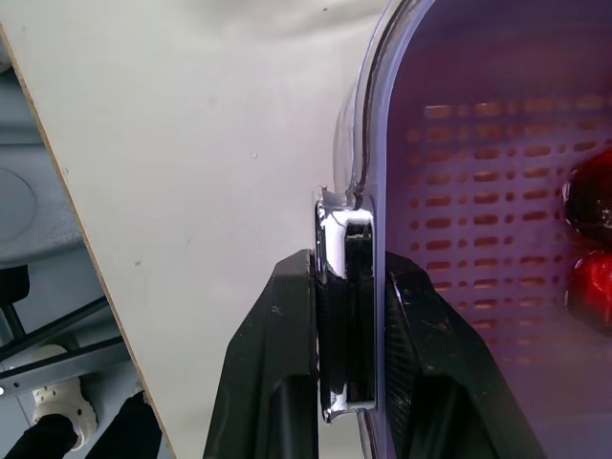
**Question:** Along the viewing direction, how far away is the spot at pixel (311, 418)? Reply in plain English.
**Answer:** 62mm or so.

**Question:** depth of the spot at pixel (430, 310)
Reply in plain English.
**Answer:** It's roughly 69mm from the lens.

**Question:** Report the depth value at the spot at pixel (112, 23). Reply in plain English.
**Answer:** Roughly 141mm from the viewpoint.

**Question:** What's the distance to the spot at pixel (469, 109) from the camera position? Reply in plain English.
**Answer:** About 131mm from the camera.

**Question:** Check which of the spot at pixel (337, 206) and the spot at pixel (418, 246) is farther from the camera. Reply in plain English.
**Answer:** the spot at pixel (418, 246)

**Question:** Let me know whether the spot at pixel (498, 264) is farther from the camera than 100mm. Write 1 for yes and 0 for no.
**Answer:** 1

